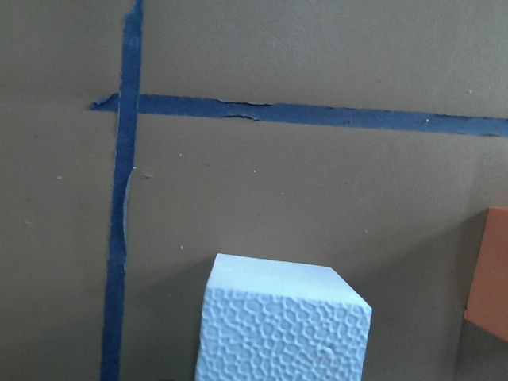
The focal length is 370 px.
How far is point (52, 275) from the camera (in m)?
0.185
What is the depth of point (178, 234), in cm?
18.7
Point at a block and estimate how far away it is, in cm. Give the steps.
Position in the image: (281, 321)
Edge pixels: (201, 316), (367, 334)
Span in the image = √((367 − 201)² + (334 − 316)²) = 167 px
Real span ≈ 5.8 cm
Distance from the camera = focal length × real span / span in the image = 370 × 5.8 / 167 = 12.9 cm
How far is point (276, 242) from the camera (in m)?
0.189
